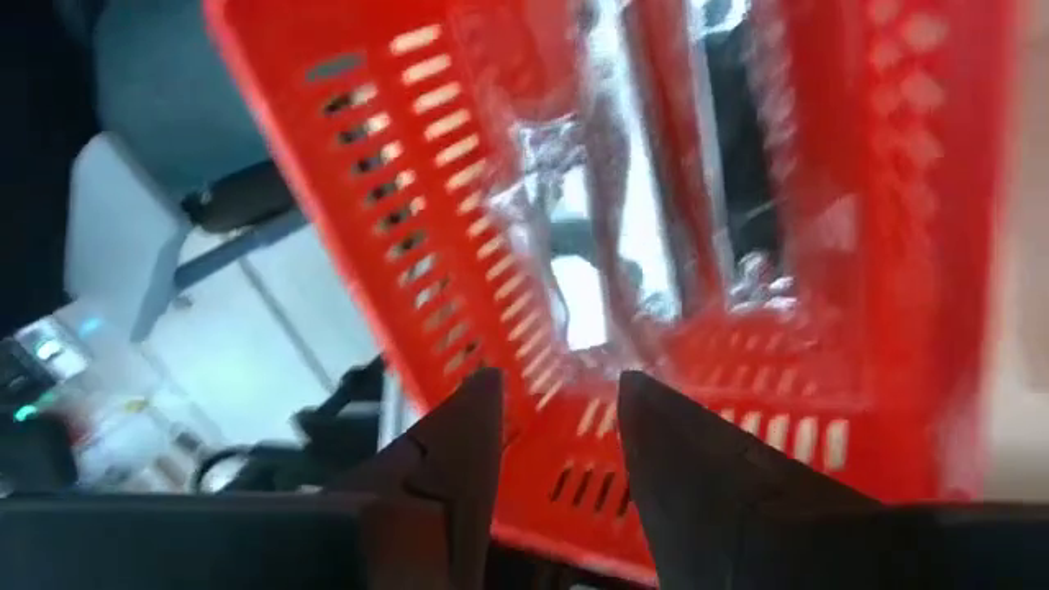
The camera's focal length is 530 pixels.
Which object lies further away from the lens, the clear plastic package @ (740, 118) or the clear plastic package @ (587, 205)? clear plastic package @ (587, 205)
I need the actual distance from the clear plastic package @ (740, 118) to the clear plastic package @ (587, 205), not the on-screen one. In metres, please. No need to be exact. 0.04
